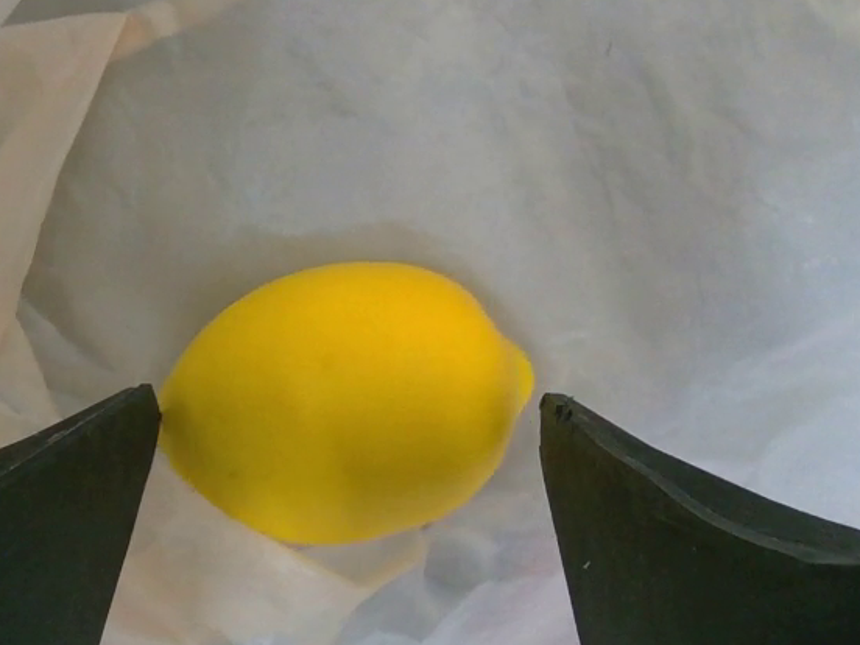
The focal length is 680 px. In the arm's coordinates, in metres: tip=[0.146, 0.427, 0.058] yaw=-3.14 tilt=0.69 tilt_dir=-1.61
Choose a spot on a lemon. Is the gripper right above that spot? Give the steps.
Lemon: at (335, 437)
Going straight down, the gripper lands at: (343, 397)
Error right in the image ~ -0.002 m
Error up in the image ~ -0.009 m
Image right, in the arm's axes = (cos(yaw), sin(yaw)) = (cos(-3.14), sin(-3.14)) = (-1.000, -0.002)
Image up, in the arm's axes = (-sin(yaw), cos(yaw)) = (0.002, -1.000)
Move = error right * image right + error up * image up = -0.002 * (-1.000, -0.002) + (-0.009) * (0.002, -1.000) = (0.002, 0.009) m
Target = tip + move = (0.146, 0.427) + (0.002, 0.009) = (0.148, 0.436) m
Distance to move = sqrt(0.002**2 + 0.009**2) = 0.009 m
Lined up (within 0.02 m)? 0.009 < 0.02, so yes
